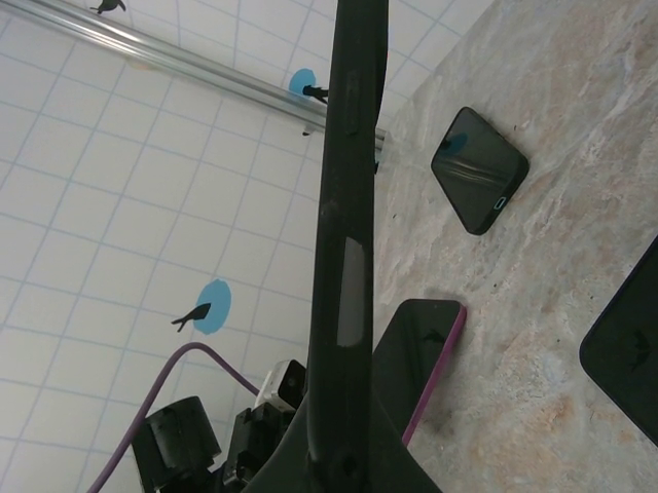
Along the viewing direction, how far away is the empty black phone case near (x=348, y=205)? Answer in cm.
It's roughly 7.1 centimeters from the lens.

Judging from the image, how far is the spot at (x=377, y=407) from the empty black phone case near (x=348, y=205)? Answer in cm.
Approximately 3.7 centimeters.

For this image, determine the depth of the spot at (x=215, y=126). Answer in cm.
It's about 68.1 centimeters away.

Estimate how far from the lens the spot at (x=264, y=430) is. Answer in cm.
Close to 32.6 centimeters.

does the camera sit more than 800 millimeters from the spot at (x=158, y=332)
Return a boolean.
False

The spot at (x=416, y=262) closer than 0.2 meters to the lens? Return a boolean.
False

